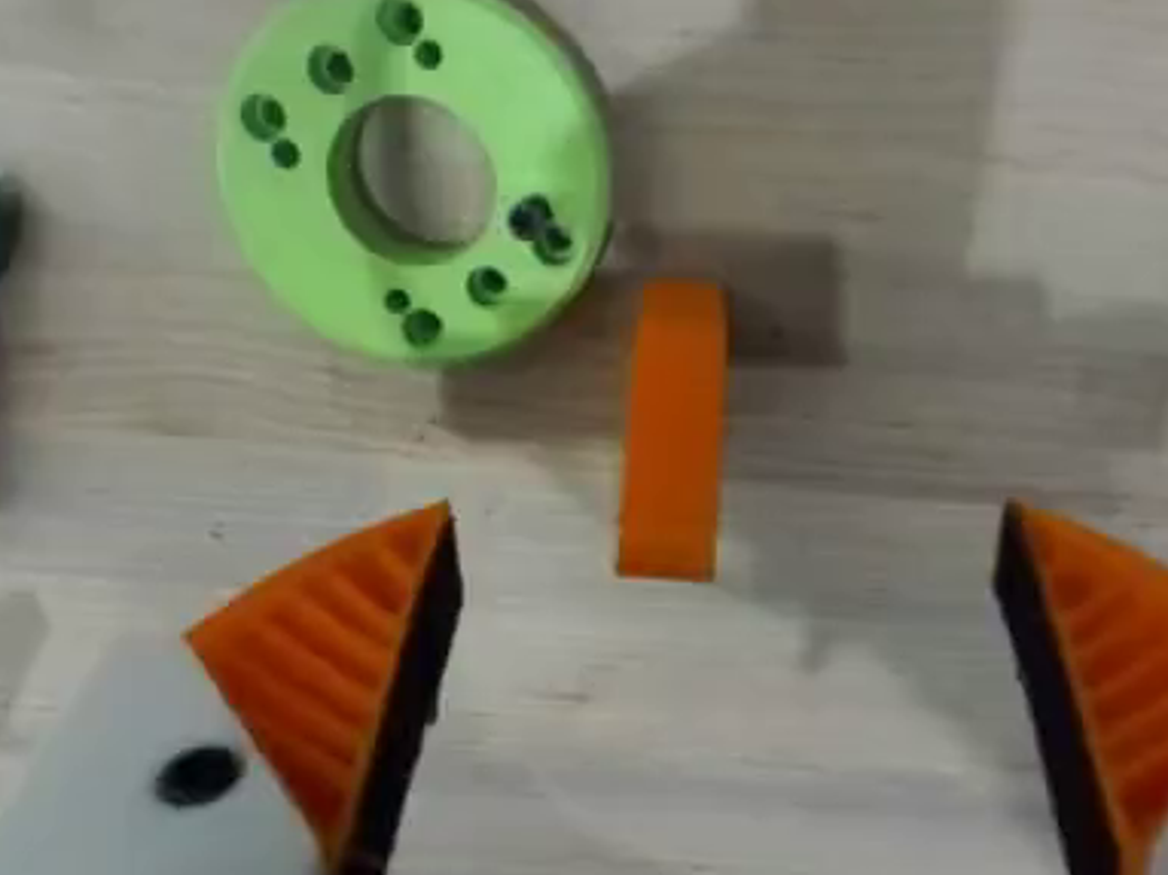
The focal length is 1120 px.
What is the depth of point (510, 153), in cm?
25.0
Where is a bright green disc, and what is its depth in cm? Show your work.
Location: (397, 35)
Edges: (218, 167), (608, 167)
Size in the image = 608 - 218 = 390 px
Actual size: about 8.8 cm
Depth = focal length * actual size / size in the image = 1120 * 8.8 / 390 = 25.3 cm
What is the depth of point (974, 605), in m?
0.321
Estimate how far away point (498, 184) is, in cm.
25.3
